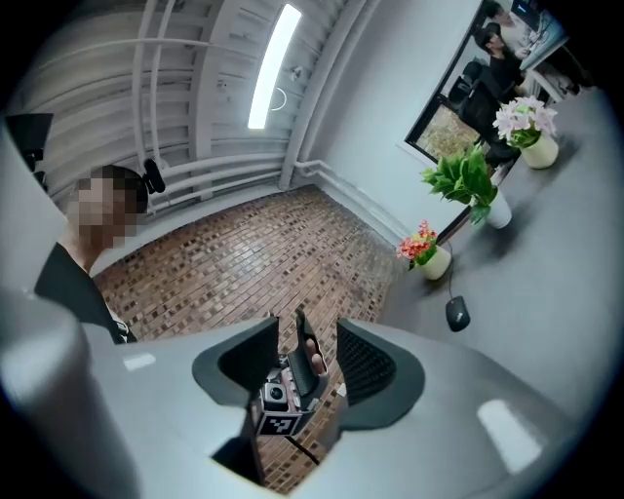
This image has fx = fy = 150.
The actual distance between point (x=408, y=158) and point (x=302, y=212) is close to 5 ft.
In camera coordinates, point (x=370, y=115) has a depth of 5 ft.
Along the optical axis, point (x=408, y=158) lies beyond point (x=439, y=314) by 4 ft.
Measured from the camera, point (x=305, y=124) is 5 ft away.
